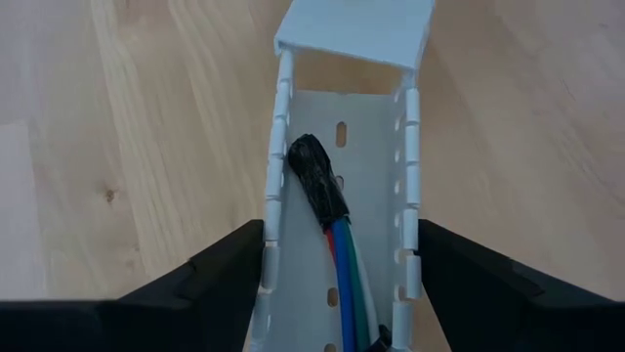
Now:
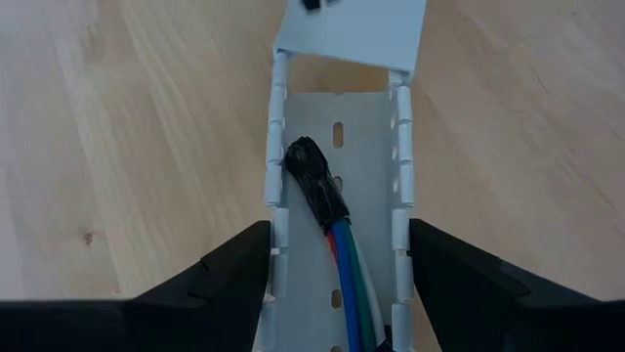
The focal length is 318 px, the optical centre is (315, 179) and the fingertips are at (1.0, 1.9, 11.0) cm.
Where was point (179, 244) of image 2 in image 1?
[201, 210]
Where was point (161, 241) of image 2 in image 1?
[184, 205]
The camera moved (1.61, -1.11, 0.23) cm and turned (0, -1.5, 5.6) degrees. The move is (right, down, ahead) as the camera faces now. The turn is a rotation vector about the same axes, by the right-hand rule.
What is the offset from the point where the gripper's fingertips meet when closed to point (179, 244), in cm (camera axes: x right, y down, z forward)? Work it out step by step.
Same point in image 1: (201, 210)
Lens distortion: small
Without the rotation = (201, 210) rotated by (0, 1.5, -5.6) degrees = (214, 220)
Parallax in x = 214 - 179 = 35 px
Pixels from centre = 214 - 315 = -101 px
Depth = (focal length * move right - pixels from centre * move ahead) / parallax = (318 * 1.61 - (-101) * 0.23) / 35 = (511.98 - (-23.23)) / 35 = 535.21 / 35 = 15.3 cm
Right of the camera = (x - centre x) * depth / focal length = (179 - 315) * 15.3 / 318 = -6.5 cm
Down from the camera = (y - centre y) * depth / focal length = (244 - 179) * 15.3 / 318 = 3.1 cm
Offset = (right, down, depth) - fingertips = (-6.5, 3.1, 15.3) - (1.0, 1.9, 11.0) = (-7.5, 1.2, 4.3) cm
Between the fingers? no
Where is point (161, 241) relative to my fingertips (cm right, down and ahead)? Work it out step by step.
Same point in image 1: (184, 205)
Lens distortion: small
Without the rotation = (184, 205) rotated by (0, 1.5, -5.6) degrees = (197, 217)
Parallax in x = 197 - 161 = 36 px
Pixels from centre = 197 - 315 = -118 px
Depth = (focal length * move right - pixels from centre * move ahead) / parallax = (318 * 1.61 - (-118) * 0.23) / 36 = (511.98 - (-27.14)) / 36 = 539.12 / 36 = 15.0 cm
Right of the camera = (x - centre x) * depth / focal length = (161 - 315) * 15.0 / 318 = -7.3 cm
Down from the camera = (y - centre y) * depth / focal length = (241 - 179) * 15.0 / 318 = 2.9 cm
Offset = (right, down, depth) - fingertips = (-7.3, 2.9, 15.0) - (1.0, 1.9, 11.0) = (-8.3, 1.0, 4.0) cm
Between the fingers? no
